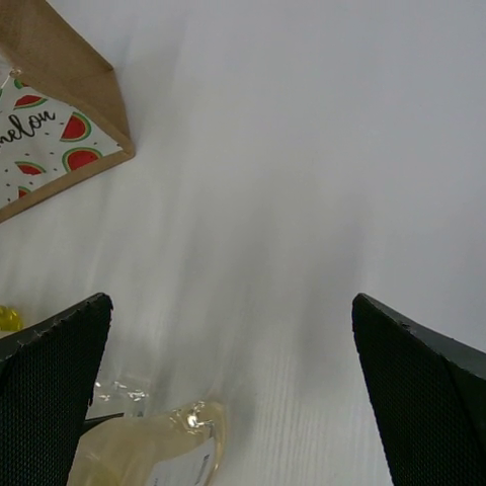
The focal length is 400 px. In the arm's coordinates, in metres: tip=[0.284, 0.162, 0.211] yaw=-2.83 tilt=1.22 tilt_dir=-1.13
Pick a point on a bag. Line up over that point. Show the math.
Bag: at (51, 129)
Going straight down, the gripper lands at: (309, 344)
Error right in the picture: about -0.230 m
Error up in the picture: about 0.204 m
Picture right, in the arm's axes = (cos(yaw), sin(yaw)) = (cos(-2.83), sin(-2.83)) = (-0.952, -0.307)
Picture up, in the arm's axes = (-sin(yaw), cos(yaw)) = (0.307, -0.952)
Move = error right * picture right + error up * picture up = -0.230 * (-0.952, -0.307) + 0.204 * (0.307, -0.952) = (0.282, -0.124) m
Goal = tip + move = (0.284, 0.162) + (0.282, -0.124) = (0.566, 0.038) m
Length of the move = sqrt(0.282^2 + (-0.124)^2) = 0.308 m
Lined up before moving (within 0.02 m)? 0.308 >= 0.02, so no
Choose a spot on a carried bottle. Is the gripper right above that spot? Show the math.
Carried bottle: at (172, 448)
Going straight down, the gripper lands at: (309, 344)
Error right in the picture: about -0.073 m
Error up in the picture: about -0.069 m
Picture right, in the arm's axes = (cos(yaw), sin(yaw)) = (cos(-2.83), sin(-2.83)) = (-0.952, -0.307)
Picture up, in the arm's axes = (-sin(yaw), cos(yaw)) = (0.307, -0.952)
Move = error right * picture right + error up * picture up = -0.073 * (-0.952, -0.307) + (-0.069) * (0.307, -0.952) = (0.048, 0.088) m
Goal = tip + move = (0.284, 0.162) + (0.048, 0.088) = (0.332, 0.250) m
Length of the move = sqrt(0.048^2 + 0.088^2) = 0.100 m
Lined up (within 0.02 m)? 0.100 >= 0.02, so no
